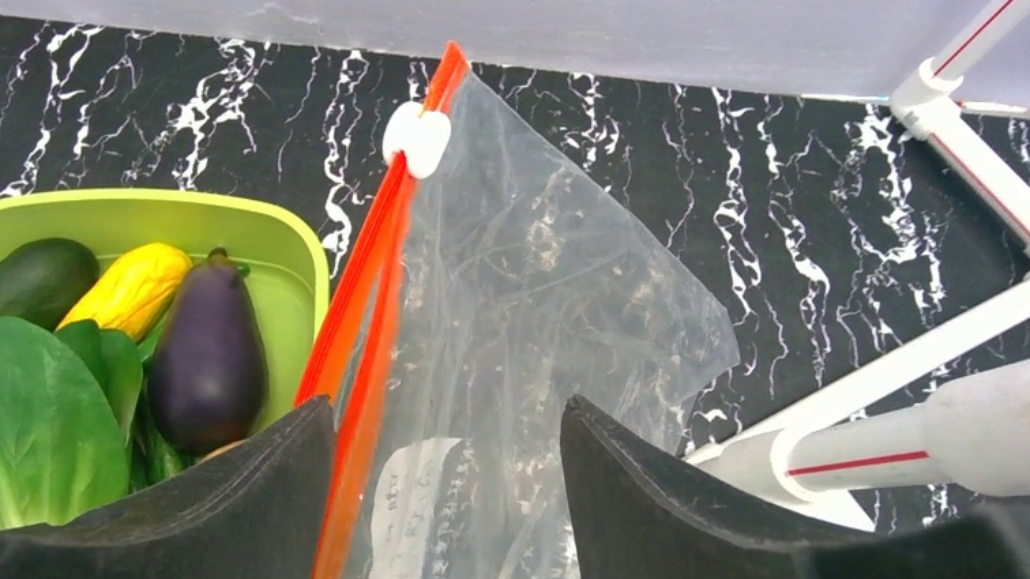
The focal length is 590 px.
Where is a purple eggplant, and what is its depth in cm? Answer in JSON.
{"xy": [206, 357], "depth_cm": 37.8}
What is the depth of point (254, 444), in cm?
10.8
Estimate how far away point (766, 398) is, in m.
0.442
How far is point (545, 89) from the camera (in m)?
0.534
